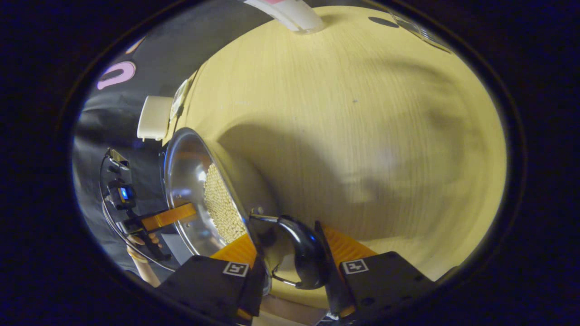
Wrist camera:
[request] Depth of the pot at pixel (186, 180) from the viewer (cm)? Tell me briefly.
[reply] Looks like 23.8 centimeters.
[request] Depth of pixel (329, 173) from the viewer (cm)? Tell me briefly.
[reply] Looks like 13.0 centimeters.
[request] Depth of pixel (186, 170) from the viewer (cm)? Tell me briefly.
[reply] Looks like 23.0 centimeters.
